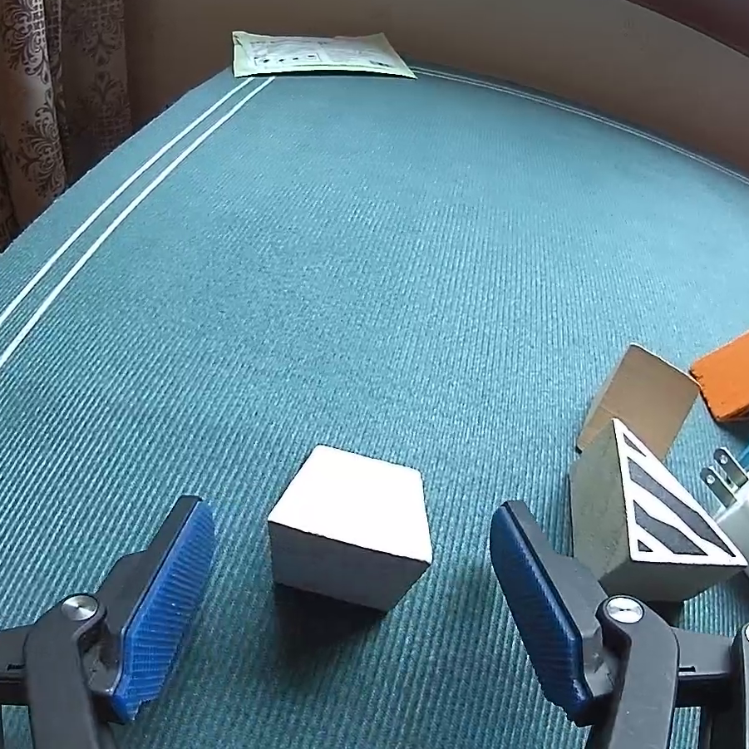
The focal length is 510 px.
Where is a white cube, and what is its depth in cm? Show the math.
Position in the image: (348, 540)
Edge pixels: (274, 507), (432, 551)
Span in pixels = √((432 − 274)² + (551 − 507)²) = 164 px
True span ≈ 3.2 cm
Distance from the camera = focal length × true span / span in pixels = 510 × 3.2 / 164 = 10.0 cm
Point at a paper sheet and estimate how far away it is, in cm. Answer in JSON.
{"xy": [319, 56], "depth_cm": 36.5}
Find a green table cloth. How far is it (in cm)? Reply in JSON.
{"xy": [348, 274], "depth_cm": 19.4}
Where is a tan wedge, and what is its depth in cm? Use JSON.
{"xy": [639, 399], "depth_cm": 14.4}
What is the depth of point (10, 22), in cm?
34.1
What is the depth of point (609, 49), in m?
0.388
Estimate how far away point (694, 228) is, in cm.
26.8
